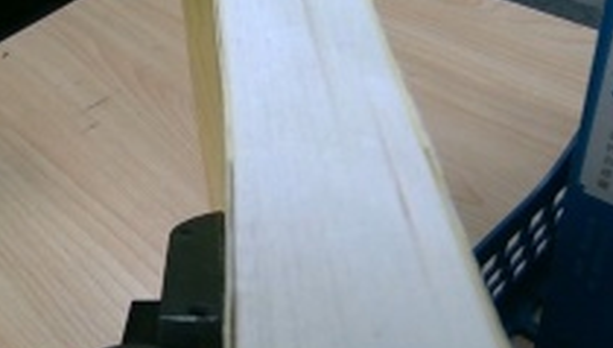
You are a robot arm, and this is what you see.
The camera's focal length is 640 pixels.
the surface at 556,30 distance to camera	492 mm
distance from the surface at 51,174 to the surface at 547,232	308 mm
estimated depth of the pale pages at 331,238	75 mm
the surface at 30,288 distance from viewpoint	355 mm
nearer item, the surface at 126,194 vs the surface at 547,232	The surface at 547,232
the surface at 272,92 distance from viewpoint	89 mm
